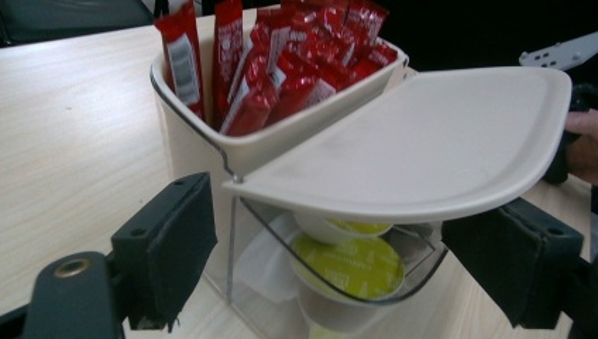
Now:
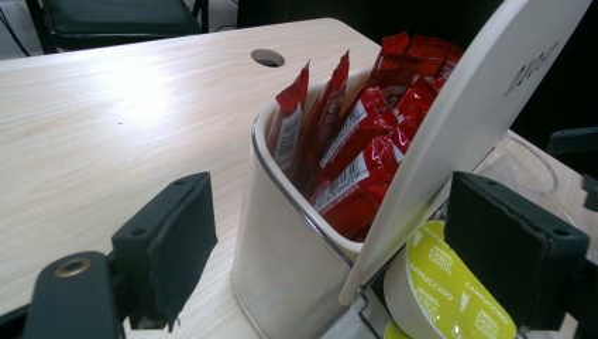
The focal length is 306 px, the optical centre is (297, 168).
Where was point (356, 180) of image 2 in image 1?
[241, 98]
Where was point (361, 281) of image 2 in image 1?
[235, 169]
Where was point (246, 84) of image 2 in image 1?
hidden
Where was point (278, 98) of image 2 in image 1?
[158, 25]
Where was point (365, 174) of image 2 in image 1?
[246, 91]
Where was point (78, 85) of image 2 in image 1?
[23, 76]
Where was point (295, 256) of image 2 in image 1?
[198, 172]
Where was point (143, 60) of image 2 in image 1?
[91, 51]
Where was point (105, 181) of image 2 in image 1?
[53, 159]
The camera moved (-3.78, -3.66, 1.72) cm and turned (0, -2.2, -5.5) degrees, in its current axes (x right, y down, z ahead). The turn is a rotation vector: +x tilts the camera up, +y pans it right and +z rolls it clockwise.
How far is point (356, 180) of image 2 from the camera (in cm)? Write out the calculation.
Same point in image 1: (241, 98)
Lens distortion: small
With the camera's turn undone = (241, 98) rotated by (0, 2.2, 5.5) degrees = (260, 94)
Disparity in x = 260 - 356 = -96 px
Pixels from centre = 260 - 297 = -37 px
Depth = (focal length * move right - pixels from centre * move ahead) / disparity = (306 * (-3.78) - (-37) * 1.72) / (-96) = (-1156.68 - (-63.64)) / (-96) = -1093.04 / (-96) = 11.4 cm
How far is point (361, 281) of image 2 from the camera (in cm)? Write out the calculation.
Same point in image 1: (235, 169)
Lens distortion: small
With the camera's turn undone = (235, 169) rotated by (0, 2.2, 5.5) degrees = (247, 164)
Disparity in y = 164 - 281 = -117 px
Pixels from centre = 164 - 168 = -4 px
Depth = (focal length * move down - pixels from centre * move ahead) / disparity = (306 * (-3.66) - (-4) * 1.72) / (-117) = (-1119.96 - (-6.88)) / (-117) = -1113.08 / (-117) = 9.5 cm
